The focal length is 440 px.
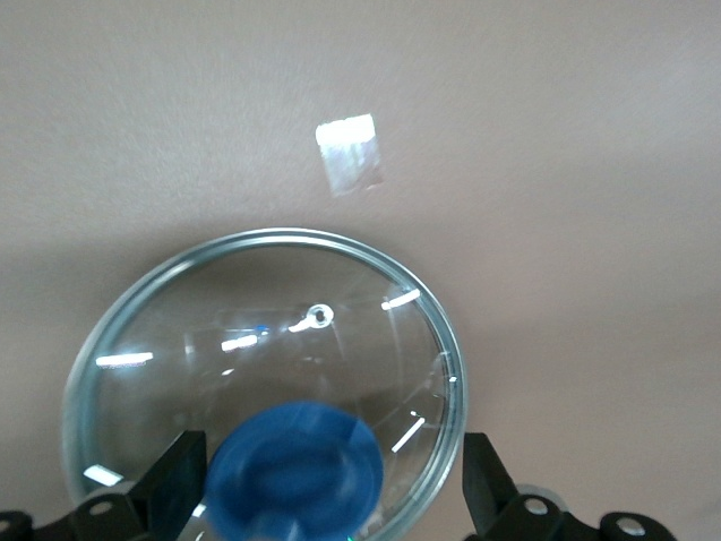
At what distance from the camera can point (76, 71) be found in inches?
6.35

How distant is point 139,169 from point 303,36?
0.276 feet

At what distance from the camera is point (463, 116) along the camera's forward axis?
0.20 meters

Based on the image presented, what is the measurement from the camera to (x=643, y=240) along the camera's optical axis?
9.12 inches

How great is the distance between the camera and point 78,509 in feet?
0.34

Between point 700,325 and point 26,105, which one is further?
point 700,325

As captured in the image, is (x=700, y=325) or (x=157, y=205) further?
(x=700, y=325)

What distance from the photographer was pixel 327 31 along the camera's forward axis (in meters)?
0.18

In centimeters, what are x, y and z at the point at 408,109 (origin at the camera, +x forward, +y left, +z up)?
(19.2, -2.1, 7.1)

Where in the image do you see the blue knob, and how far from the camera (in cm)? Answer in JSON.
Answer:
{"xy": [295, 475], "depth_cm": 14.8}

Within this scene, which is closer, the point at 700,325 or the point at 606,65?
the point at 606,65

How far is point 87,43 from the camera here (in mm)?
161

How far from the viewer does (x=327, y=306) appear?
0.637ft

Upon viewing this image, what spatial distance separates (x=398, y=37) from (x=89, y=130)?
0.13m

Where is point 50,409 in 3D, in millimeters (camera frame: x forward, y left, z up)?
(174, 124, -55)

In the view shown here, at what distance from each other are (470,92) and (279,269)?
117 millimetres

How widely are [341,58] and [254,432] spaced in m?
0.15

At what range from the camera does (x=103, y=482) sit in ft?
0.58
